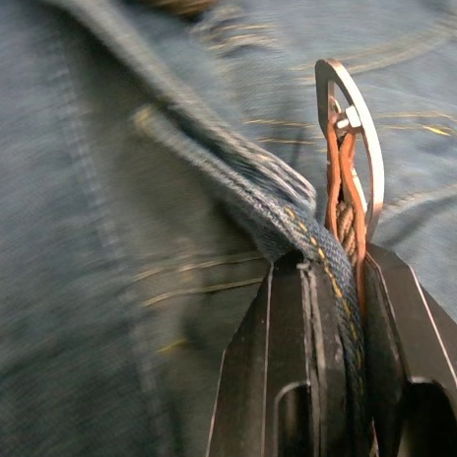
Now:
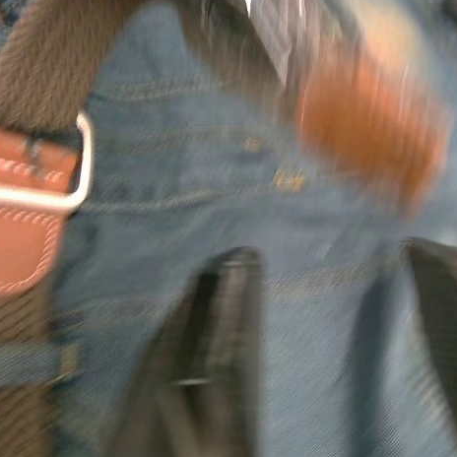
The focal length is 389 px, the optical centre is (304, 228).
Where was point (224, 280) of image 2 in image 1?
on the gripper
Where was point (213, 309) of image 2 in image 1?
on the gripper
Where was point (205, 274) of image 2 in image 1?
on the gripper
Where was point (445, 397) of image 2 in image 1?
on the gripper
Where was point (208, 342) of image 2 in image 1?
on the gripper
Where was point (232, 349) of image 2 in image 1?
on the gripper
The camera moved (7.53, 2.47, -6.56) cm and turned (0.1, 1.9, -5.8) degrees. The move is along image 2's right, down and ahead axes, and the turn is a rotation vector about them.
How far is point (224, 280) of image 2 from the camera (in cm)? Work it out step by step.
Same point in image 1: it moves with the camera, so can't triangulate
Estimated depth ≈ 7.3 cm
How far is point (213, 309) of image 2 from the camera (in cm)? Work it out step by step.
Same point in image 1: it moves with the camera, so can't triangulate
Estimated depth ≈ 6.7 cm
